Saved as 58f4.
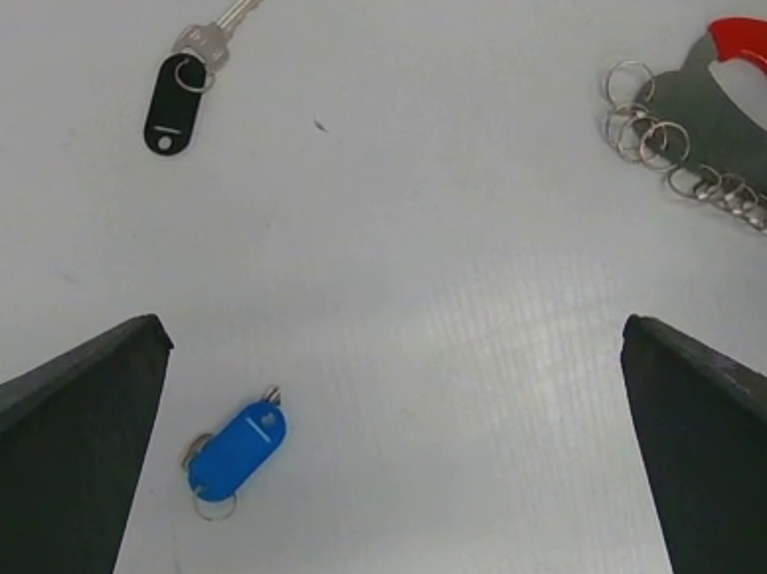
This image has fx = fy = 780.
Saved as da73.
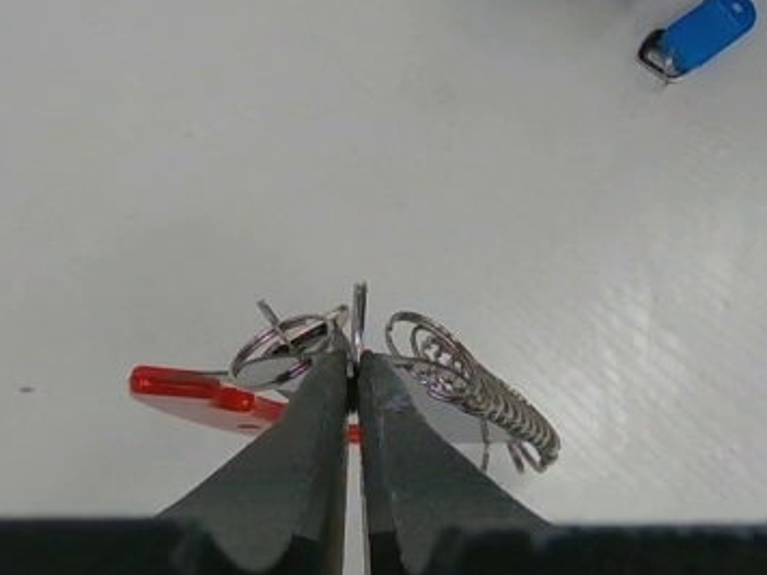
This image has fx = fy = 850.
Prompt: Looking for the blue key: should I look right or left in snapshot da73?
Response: right

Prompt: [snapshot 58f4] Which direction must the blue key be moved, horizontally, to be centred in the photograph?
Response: right

